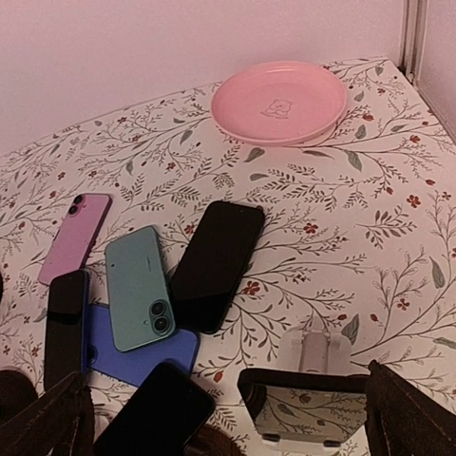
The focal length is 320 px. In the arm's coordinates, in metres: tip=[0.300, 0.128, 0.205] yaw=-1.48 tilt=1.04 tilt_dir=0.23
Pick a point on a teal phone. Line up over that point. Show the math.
Teal phone: at (140, 303)
Going straight down, the gripper lands at: (258, 399)
Gap right in the image ~ -0.136 m
Gap up in the image ~ 0.105 m
Image right, in the arm's axes = (cos(yaw), sin(yaw)) = (cos(-1.48), sin(-1.48)) = (0.091, -0.996)
Image up, in the arm's axes = (-sin(yaw), cos(yaw)) = (0.996, 0.091)
Move = gap right * image right + gap up * image up = -0.136 * (0.091, -0.996) + 0.105 * (0.996, 0.091) = (0.092, 0.145) m
New position = tip + move = (0.300, 0.128) + (0.092, 0.145) = (0.392, 0.273) m
Length of the move = sqrt(0.092**2 + 0.145**2) = 0.172 m
Lined up to begin with (within 0.02 m)? 0.172 >= 0.02, so no
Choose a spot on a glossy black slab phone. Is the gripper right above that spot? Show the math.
Glossy black slab phone: at (66, 344)
Going straight down, the gripper lands at: (258, 399)
Gap right in the image ~ -0.226 m
Gap up in the image ~ 0.059 m
Image right, in the arm's axes = (cos(yaw), sin(yaw)) = (cos(-1.48), sin(-1.48)) = (0.091, -0.996)
Image up, in the arm's axes = (-sin(yaw), cos(yaw)) = (0.996, 0.091)
Move = gap right * image right + gap up * image up = -0.226 * (0.091, -0.996) + 0.059 * (0.996, 0.091) = (0.038, 0.230) m
New position = tip + move = (0.300, 0.128) + (0.038, 0.230) = (0.338, 0.358) m
Length of the move = sqrt(0.038**2 + 0.230**2) = 0.233 m
Lined up (within 0.02 m)? 0.233 >= 0.02, so no
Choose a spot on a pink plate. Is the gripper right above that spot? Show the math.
Pink plate: at (276, 104)
Going straight down, the gripper lands at: (258, 399)
Gap right in the image ~ 0.038 m
Gap up in the image ~ 0.394 m
Image right, in the arm's axes = (cos(yaw), sin(yaw)) = (cos(-1.48), sin(-1.48)) = (0.091, -0.996)
Image up, in the arm's axes = (-sin(yaw), cos(yaw)) = (0.996, 0.091)
Move = gap right * image right + gap up * image up = 0.038 * (0.091, -0.996) + 0.394 * (0.996, 0.091) = (0.396, -0.002) m
New position = tip + move = (0.300, 0.128) + (0.396, -0.002) = (0.696, 0.126) m
Length of the move = sqrt(0.396**2 + (-0.002)**2) = 0.396 m
Lined up (within 0.02 m)? 0.396 >= 0.02, so no
